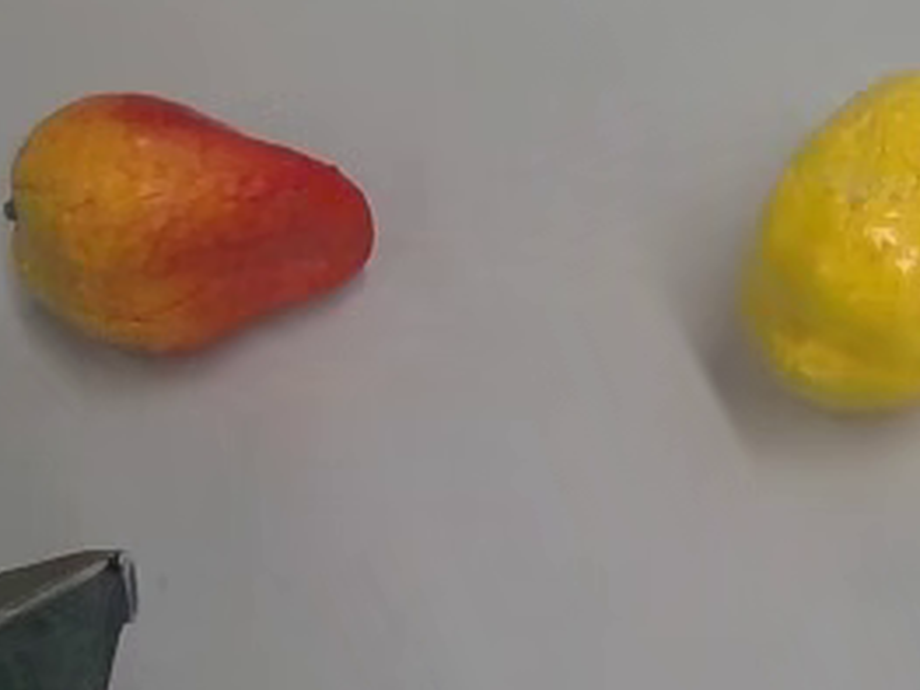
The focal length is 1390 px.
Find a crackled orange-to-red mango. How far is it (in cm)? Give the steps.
Location: (169, 229)
Endpoints: (14, 172), (320, 293)
Apparent span = √((320 − 14)² + (293 − 172)²) = 329 px
Physical span ≈ 6.6 cm
Depth = focal length × physical span / apparent span = 1390 × 6.6 / 329 = 27.9 cm
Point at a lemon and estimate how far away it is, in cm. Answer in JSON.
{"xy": [900, 218], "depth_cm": 26.3}
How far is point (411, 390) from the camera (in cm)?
30.2
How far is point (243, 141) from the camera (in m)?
0.279
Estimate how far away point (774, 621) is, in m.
0.277
